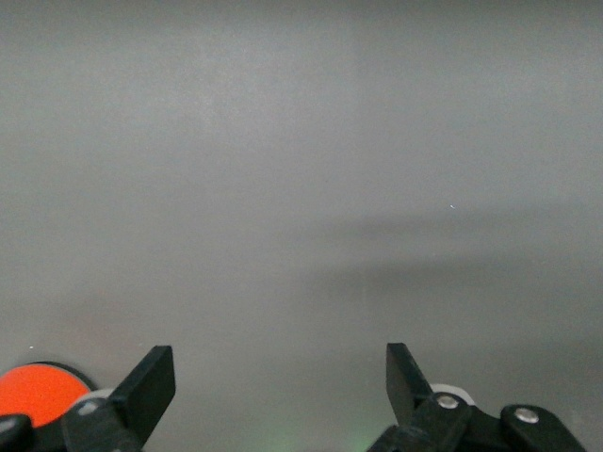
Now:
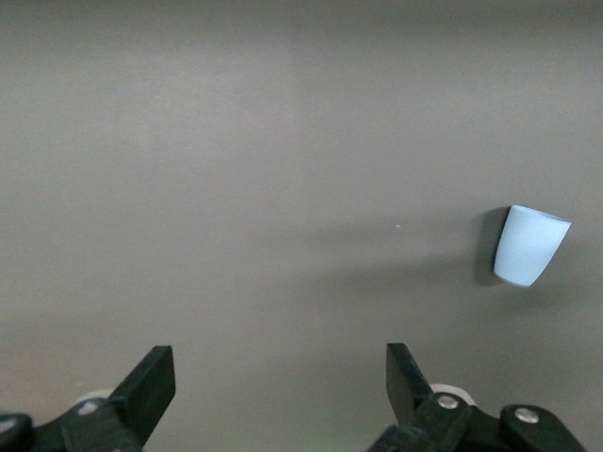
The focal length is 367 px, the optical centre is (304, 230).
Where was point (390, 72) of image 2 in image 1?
[453, 47]
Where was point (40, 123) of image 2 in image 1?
[112, 98]
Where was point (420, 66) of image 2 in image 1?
[485, 41]
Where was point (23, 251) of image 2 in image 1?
[93, 218]
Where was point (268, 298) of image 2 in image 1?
[318, 273]
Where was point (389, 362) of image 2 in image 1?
on the gripper
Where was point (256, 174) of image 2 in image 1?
[313, 150]
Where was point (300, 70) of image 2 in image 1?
[360, 46]
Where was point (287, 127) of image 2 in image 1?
[345, 104]
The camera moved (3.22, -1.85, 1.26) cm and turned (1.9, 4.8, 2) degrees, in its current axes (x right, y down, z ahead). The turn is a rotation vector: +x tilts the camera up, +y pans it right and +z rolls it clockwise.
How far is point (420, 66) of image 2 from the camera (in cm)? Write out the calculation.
Same point in image 1: (485, 41)
Lens distortion: small
Without the rotation = (485, 41) rotated by (-1.9, -4.8, -2) degrees = (440, 57)
Disparity in x = 440 - 420 = 20 px
Pixels from centre = 440 - 304 = 136 px
Depth = (focal length × move right - pixels from centre × move ahead) / disparity = (367 × 3.22 - 136 × 1.26) / 20 = (1181.74 - 171.36) / 20 = 1010.38 / 20 = 50.5 cm
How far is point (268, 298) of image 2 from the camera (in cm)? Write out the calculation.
Same point in image 1: (318, 273)
Lens distortion: small
Without the rotation = (318, 273) rotated by (-1.9, -4.8, -2) degrees = (289, 285)
Disparity in x = 289 - 268 = 21 px
Pixels from centre = 289 - 304 = -15 px
Depth = (focal length × move right - pixels from centre × move ahead) / disparity = (367 × 3.22 - (-15) × 1.26) / 21 = (1181.74 - (-18.9)) / 21 = 1200.64 / 21 = 57.2 cm
